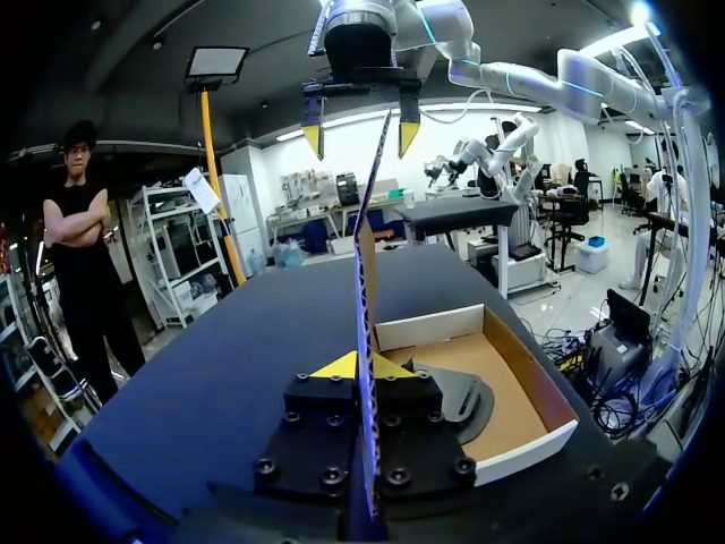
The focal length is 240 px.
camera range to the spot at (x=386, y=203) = 13.8 feet
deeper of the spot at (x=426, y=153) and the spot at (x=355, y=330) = the spot at (x=426, y=153)
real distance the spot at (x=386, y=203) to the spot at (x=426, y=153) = 4.6 feet
